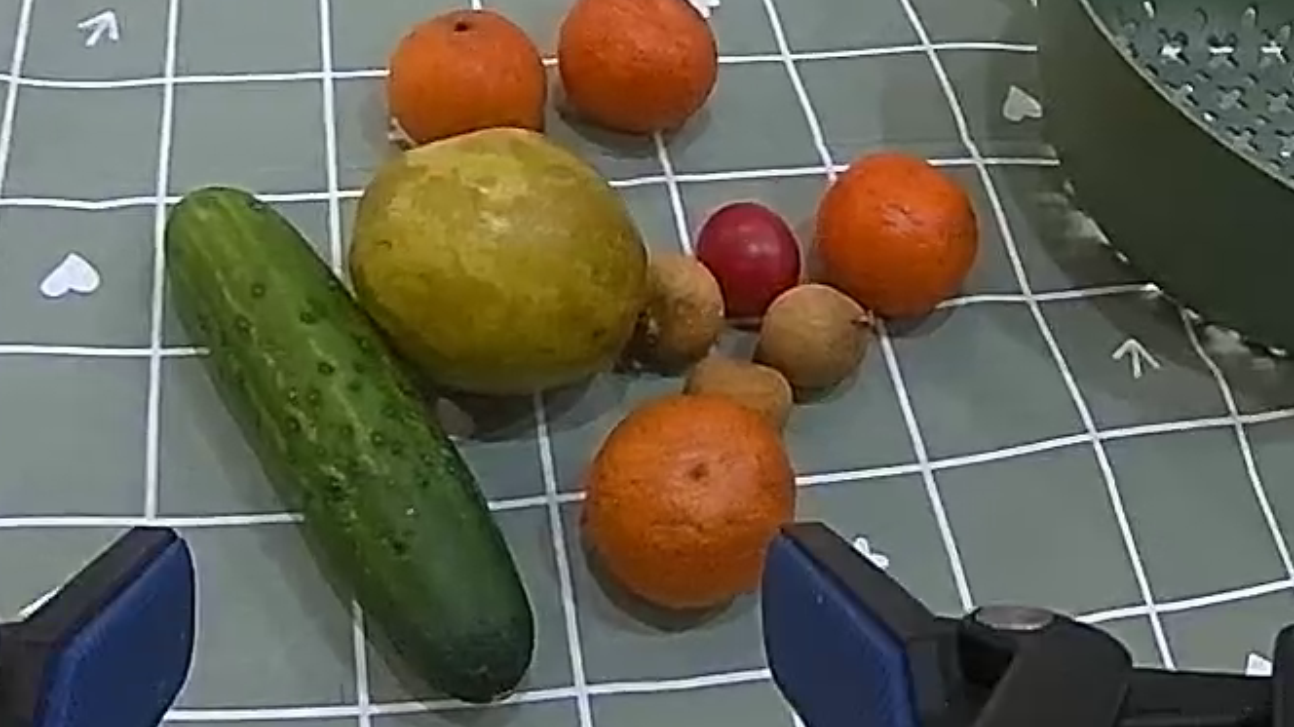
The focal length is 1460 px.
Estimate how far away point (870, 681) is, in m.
0.107
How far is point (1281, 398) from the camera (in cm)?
35.6
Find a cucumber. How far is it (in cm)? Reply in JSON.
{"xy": [345, 439], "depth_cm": 30.4}
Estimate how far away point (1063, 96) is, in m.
0.367
